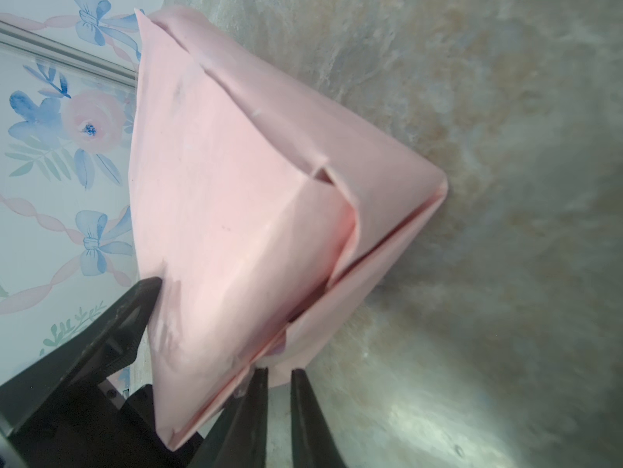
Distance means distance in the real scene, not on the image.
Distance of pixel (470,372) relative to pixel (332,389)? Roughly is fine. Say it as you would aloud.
Three inches
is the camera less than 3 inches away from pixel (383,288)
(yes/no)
No
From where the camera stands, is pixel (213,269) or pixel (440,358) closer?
Pixel (213,269)
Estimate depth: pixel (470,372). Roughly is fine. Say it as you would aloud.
Four inches
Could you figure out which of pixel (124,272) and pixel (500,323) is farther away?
Pixel (124,272)
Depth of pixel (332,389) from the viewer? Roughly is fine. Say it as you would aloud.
Six inches
